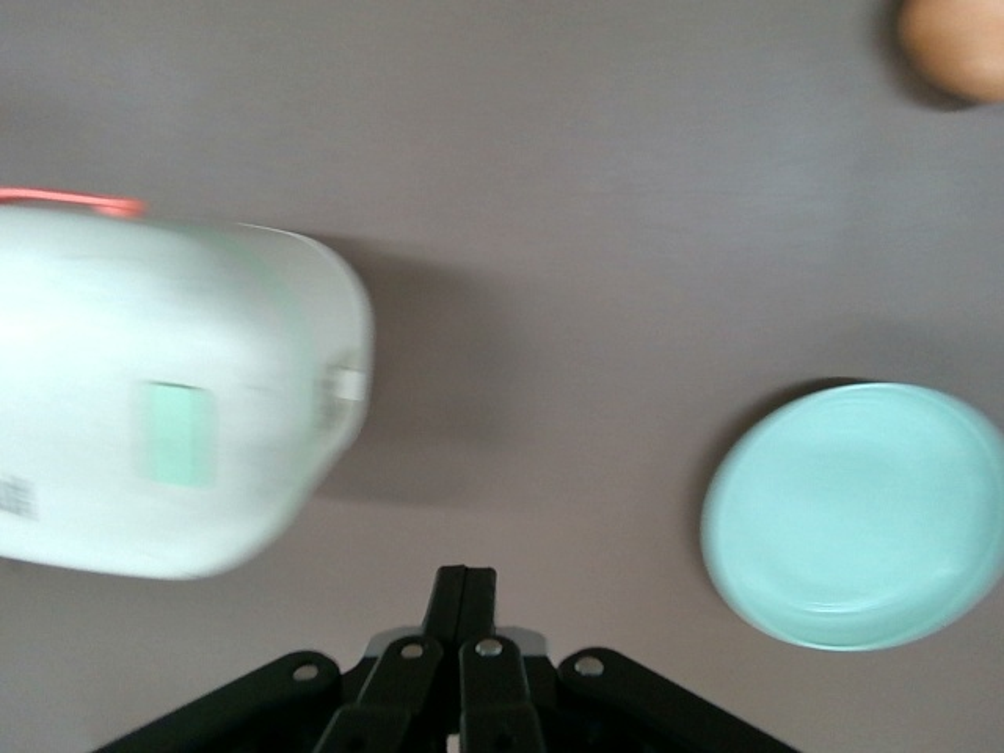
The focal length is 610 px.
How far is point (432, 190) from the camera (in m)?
0.393
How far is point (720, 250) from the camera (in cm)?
39.3
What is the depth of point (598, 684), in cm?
9.7
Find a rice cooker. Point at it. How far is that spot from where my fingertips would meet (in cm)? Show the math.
Where the fingertips would meet: at (471, 585), depth ≈ 15.5 cm
Rice cooker: at (156, 414), depth ≈ 23.6 cm
Ahead = object depth - fingertip depth = 23.6 - 15.5 = 8.1 cm
Right of the fingertips ≈ -12.9 cm
Down from the fingertips ≈ -3.9 cm
Distance = √(ahead² + right² + down²) = √(8.1² + (-12.9)² + (-3.9)²) = 15.7 cm
